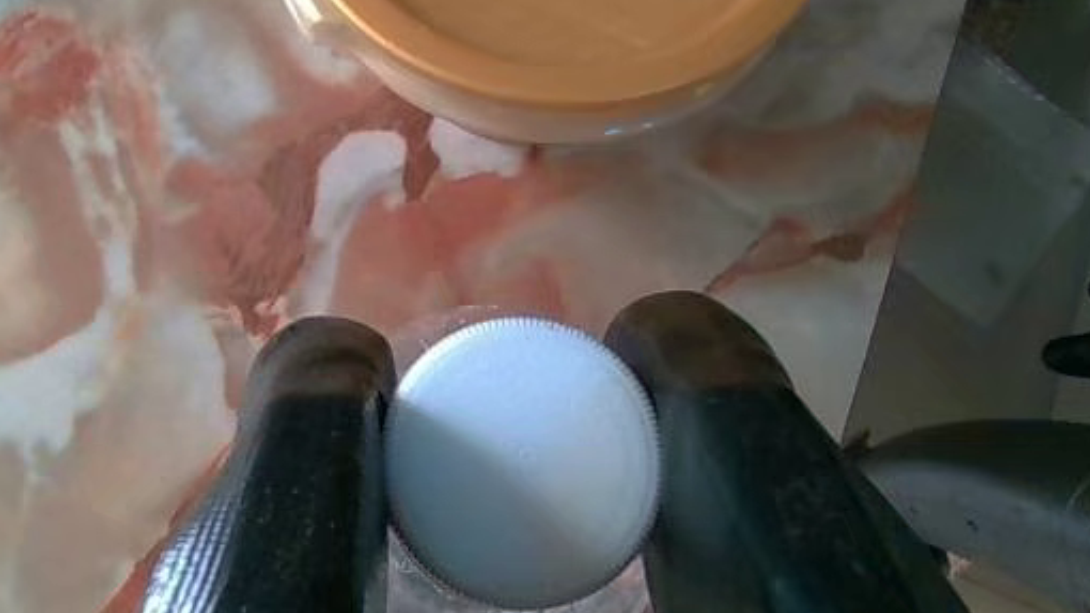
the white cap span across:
1.0 inches
